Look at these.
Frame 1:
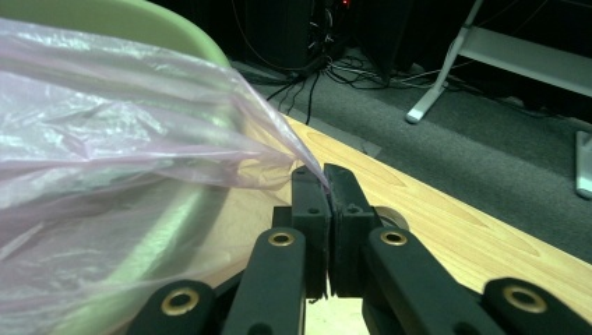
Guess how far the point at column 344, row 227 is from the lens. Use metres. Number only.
0.08
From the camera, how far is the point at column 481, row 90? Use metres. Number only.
1.76
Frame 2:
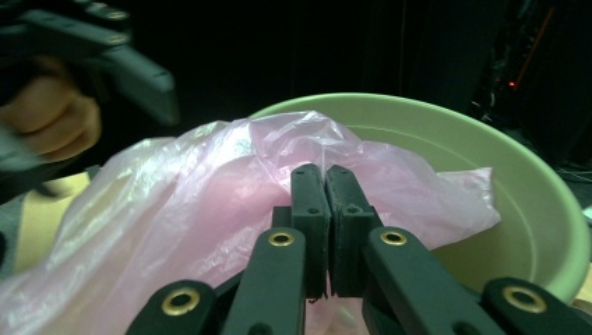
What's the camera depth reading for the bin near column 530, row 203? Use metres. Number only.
0.19
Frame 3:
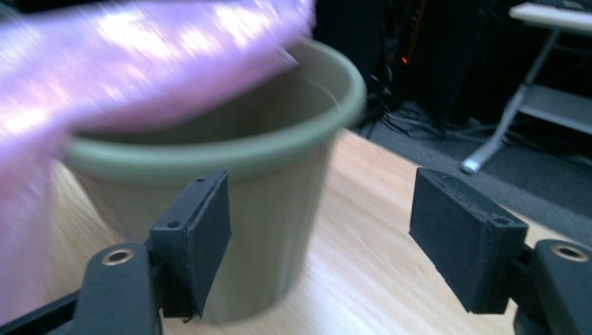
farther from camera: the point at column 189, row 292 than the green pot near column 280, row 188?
No.
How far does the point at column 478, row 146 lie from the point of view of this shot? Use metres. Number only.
1.75
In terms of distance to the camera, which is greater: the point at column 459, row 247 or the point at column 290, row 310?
point at column 290, row 310
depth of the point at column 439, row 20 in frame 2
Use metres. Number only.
1.31
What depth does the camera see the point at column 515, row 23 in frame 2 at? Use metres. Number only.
1.51
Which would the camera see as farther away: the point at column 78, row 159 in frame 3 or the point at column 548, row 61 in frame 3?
point at column 548, row 61 in frame 3
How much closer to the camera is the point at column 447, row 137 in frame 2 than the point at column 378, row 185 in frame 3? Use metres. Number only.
0.17
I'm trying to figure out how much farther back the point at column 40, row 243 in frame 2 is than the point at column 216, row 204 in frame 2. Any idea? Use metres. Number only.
0.26
